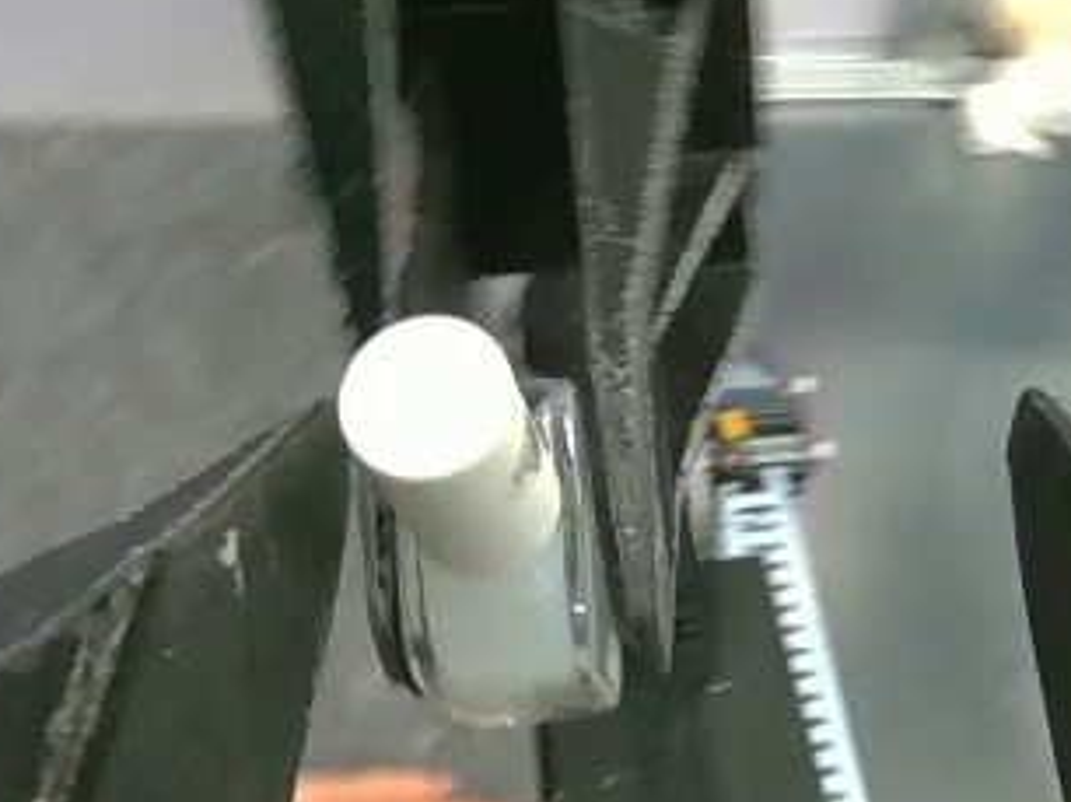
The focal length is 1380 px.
Set the gripper width for the white cap at (x=439, y=429): how wide is it?
1.4 cm
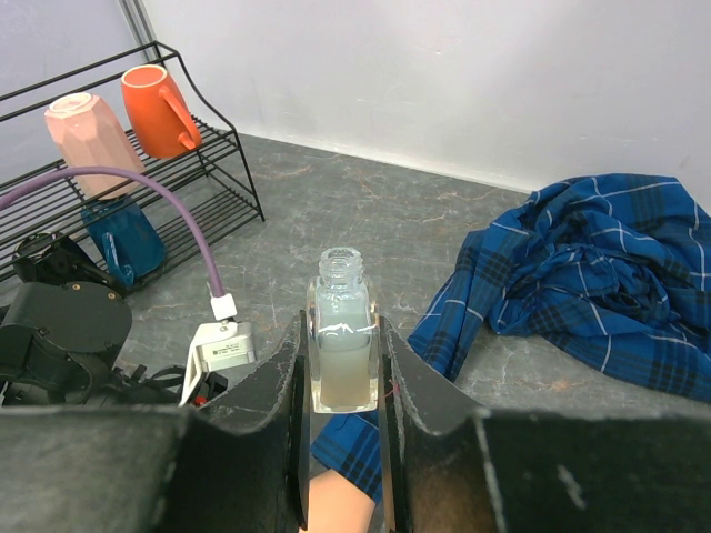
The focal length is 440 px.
Set the gripper width for the bottle at (x=344, y=354): how wide is it?
2.1 cm
